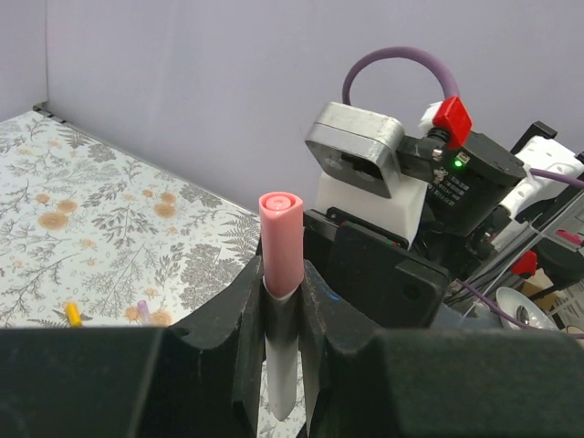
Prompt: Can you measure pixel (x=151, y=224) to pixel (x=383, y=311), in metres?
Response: About 0.545 metres apart.

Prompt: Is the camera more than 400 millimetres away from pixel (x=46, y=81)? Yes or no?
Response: Yes

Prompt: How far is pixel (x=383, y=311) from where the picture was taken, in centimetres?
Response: That's 17.8 centimetres.

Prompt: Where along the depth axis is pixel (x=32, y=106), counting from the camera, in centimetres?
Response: It's 76.0 centimetres away.

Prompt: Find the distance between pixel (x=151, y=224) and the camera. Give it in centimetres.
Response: That's 63.8 centimetres.

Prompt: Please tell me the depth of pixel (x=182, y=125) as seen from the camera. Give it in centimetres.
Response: It's roughly 75.6 centimetres from the lens.

